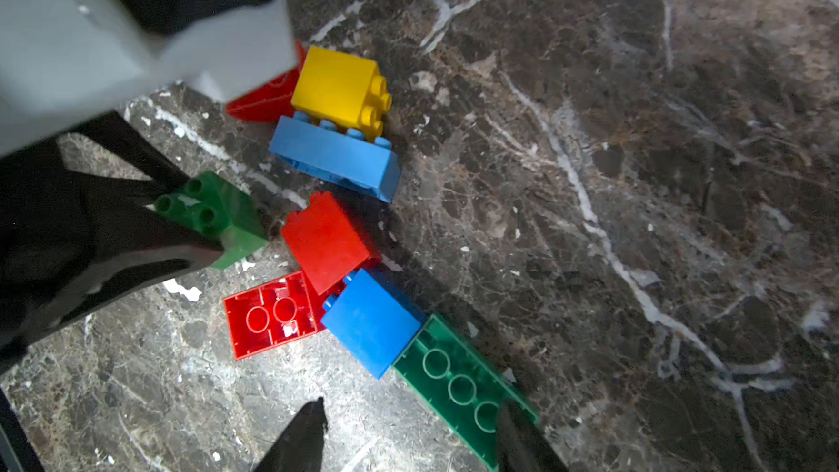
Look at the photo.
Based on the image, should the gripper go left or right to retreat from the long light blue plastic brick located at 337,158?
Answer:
right
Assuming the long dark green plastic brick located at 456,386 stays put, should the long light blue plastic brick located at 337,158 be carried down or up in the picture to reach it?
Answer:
down
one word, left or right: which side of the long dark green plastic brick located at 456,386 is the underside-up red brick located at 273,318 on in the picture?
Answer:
left
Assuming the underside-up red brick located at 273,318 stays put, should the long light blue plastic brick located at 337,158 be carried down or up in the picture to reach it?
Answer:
down
